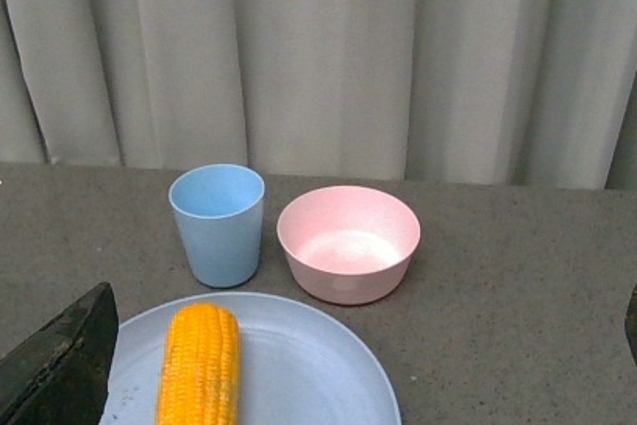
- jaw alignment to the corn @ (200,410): Left by 7.2 centimeters; down by 24.1 centimeters
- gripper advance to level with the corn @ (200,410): 16.6 centimeters
